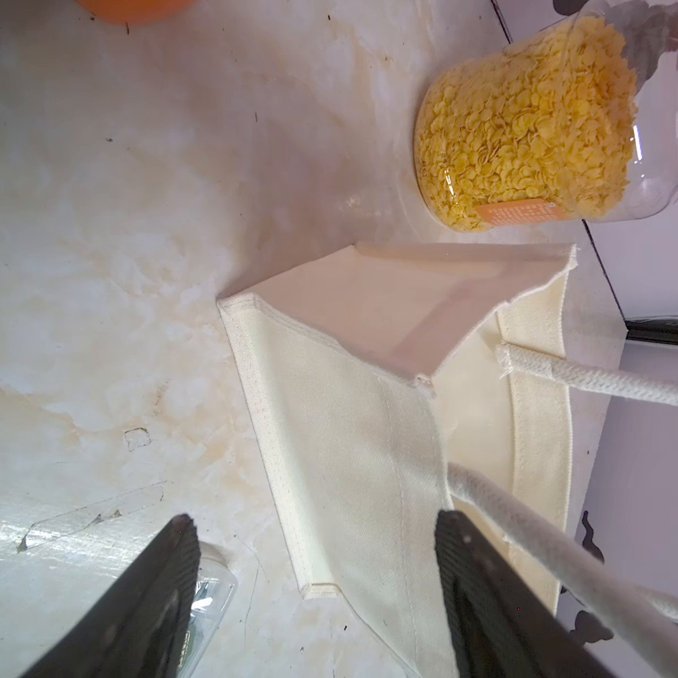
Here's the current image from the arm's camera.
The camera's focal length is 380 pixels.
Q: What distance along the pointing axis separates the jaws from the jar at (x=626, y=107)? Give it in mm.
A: 195 millimeters
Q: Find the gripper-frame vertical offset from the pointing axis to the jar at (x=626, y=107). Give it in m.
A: 0.096 meters up
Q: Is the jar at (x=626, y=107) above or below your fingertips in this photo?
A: above
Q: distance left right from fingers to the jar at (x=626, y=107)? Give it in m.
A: 0.189 meters right
